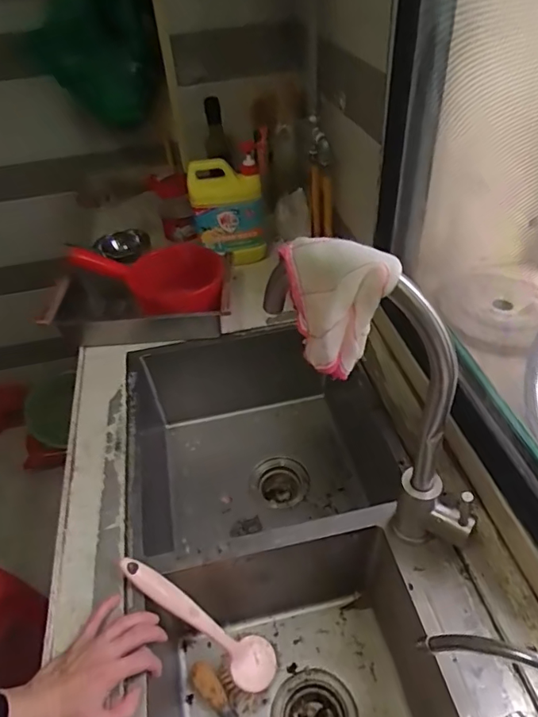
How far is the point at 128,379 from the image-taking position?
874mm

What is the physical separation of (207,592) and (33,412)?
1.439 metres

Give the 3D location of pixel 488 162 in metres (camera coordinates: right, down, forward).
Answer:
(0.371, -0.331, 0.863)

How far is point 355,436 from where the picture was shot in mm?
951

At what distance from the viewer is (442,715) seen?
642 mm

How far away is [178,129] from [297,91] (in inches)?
14.34

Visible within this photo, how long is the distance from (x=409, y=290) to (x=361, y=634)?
1.761 feet

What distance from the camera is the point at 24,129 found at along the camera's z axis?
1.337 m

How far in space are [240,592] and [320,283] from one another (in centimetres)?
45.5

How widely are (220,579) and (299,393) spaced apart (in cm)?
46.7

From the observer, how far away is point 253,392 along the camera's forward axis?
1.064 m

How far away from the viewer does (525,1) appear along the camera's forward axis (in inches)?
28.34

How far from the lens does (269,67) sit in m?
1.170

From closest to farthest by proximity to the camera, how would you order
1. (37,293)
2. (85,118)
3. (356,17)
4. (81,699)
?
(81,699), (356,17), (85,118), (37,293)

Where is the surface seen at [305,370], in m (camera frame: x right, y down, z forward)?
(0.075, 0.023, 1.038)

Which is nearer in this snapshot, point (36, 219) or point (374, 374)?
point (374, 374)

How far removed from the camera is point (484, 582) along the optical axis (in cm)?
58.9

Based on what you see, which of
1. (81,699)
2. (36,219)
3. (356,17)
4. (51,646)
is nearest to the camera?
(81,699)

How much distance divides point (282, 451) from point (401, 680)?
0.422 metres

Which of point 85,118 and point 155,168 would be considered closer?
point 85,118

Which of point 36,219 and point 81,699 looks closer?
point 81,699

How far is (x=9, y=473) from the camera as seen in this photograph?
1708 mm

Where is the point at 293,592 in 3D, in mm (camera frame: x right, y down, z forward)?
(35, 331, 723)
